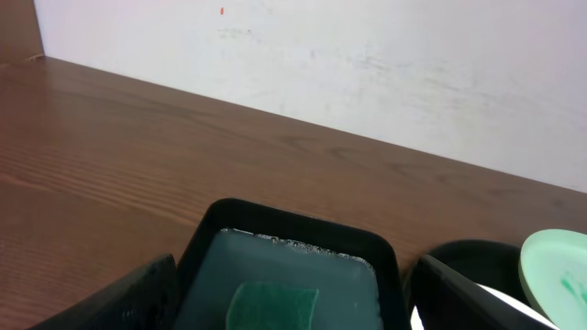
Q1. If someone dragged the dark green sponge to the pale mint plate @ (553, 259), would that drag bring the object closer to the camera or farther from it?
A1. farther

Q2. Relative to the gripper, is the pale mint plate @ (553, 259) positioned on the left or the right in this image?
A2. right

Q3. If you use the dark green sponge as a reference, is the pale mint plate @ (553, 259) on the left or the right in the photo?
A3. right

